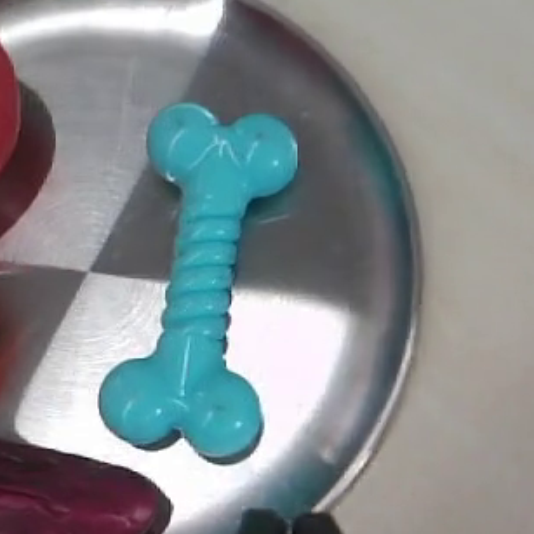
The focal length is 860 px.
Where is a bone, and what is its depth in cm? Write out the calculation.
Pixel: (183, 390)
Edges: (177, 432), (226, 126)
Size in the image = sqrt((226 - 177)**2 + (432 - 126)**2) = 310 px
True size ~ 11.8 cm
Depth = focal length * true size / size in the image = 860 * 11.8 / 310 = 32.7 cm
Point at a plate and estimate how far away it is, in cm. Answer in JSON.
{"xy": [66, 242], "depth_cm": 34.3}
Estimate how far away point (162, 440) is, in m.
0.33
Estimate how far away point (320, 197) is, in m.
0.35
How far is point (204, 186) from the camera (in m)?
0.33
